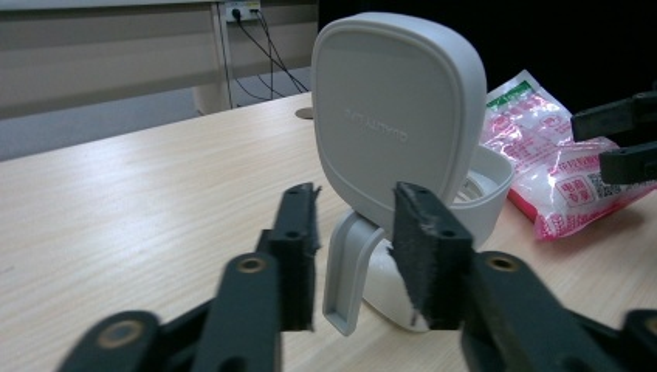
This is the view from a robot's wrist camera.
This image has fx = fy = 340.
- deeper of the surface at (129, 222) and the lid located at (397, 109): The surface at (129, 222).
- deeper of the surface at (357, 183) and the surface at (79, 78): The surface at (79, 78).
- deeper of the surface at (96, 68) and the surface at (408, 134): The surface at (96, 68).
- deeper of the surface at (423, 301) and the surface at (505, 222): The surface at (505, 222).
